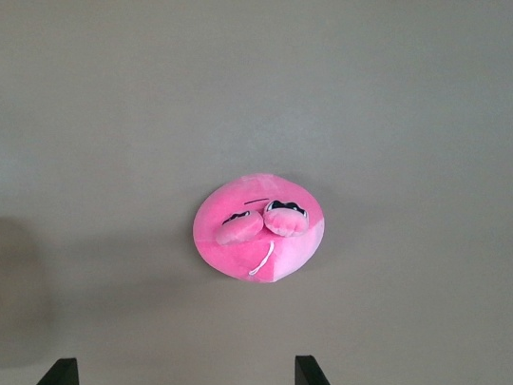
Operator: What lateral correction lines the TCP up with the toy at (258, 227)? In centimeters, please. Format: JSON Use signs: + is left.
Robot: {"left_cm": -7.0}
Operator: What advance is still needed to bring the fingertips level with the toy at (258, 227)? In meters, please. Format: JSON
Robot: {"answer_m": 0.278}
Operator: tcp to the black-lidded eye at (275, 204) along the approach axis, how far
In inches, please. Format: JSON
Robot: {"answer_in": 11.6}
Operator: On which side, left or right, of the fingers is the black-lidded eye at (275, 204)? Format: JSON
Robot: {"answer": "right"}
